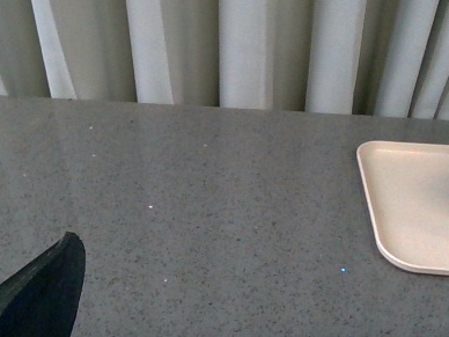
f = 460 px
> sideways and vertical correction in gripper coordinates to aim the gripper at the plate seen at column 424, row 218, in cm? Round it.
right by 20 centimetres, down by 23 centimetres
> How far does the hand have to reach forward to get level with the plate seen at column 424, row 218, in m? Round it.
about 0.31 metres
